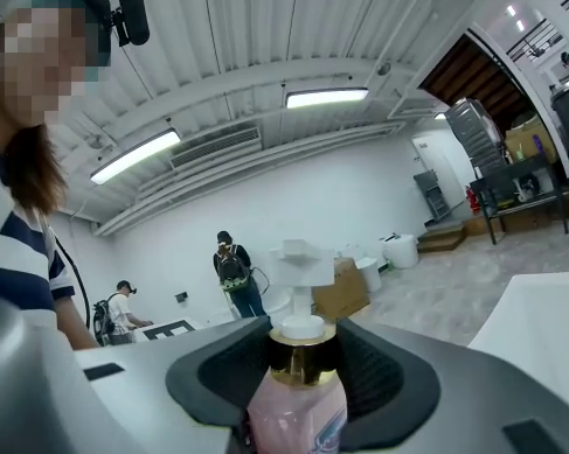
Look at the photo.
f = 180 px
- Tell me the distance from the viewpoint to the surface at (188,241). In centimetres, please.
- About 266.7 cm.
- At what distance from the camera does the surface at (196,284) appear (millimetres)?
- About 2565 mm.
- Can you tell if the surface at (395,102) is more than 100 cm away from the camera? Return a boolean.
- True
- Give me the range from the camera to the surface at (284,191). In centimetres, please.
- About 290.9 cm.
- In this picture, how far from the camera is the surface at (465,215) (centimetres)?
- About 259.2 cm.
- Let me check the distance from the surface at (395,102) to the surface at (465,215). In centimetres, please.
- About 270.6 cm.
